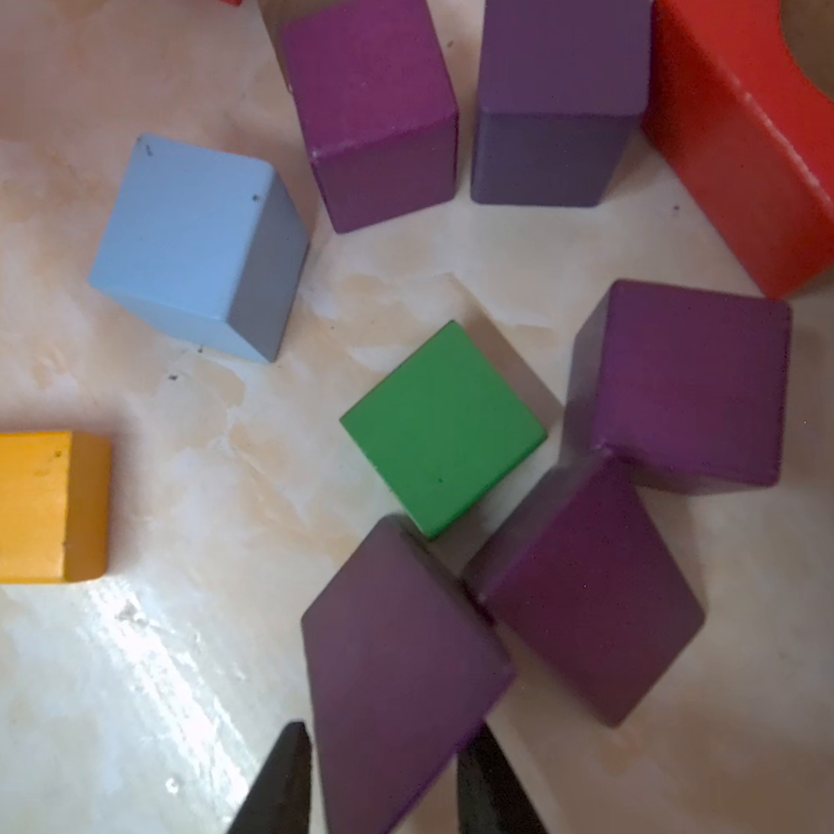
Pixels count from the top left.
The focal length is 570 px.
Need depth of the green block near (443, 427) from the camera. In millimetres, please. Somewhere near 110 mm.
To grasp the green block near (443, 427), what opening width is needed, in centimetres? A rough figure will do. About 3 cm across.
